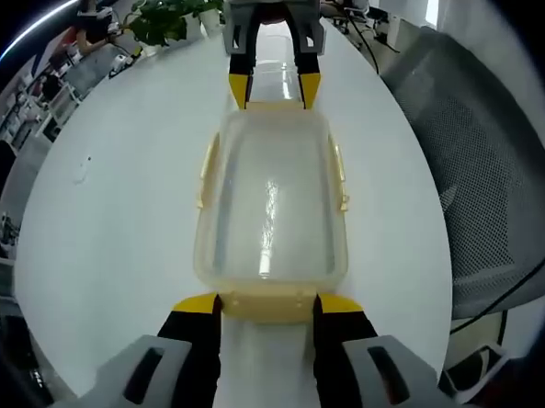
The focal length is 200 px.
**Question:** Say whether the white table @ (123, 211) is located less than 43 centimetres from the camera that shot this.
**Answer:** Yes.

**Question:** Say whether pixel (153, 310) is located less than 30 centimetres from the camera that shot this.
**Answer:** Yes.

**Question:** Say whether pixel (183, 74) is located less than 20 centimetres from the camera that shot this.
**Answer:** No.

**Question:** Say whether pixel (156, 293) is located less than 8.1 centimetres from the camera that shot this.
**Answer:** No.

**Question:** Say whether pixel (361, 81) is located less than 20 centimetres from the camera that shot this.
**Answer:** No.

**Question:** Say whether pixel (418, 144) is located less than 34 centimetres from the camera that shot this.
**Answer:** Yes.

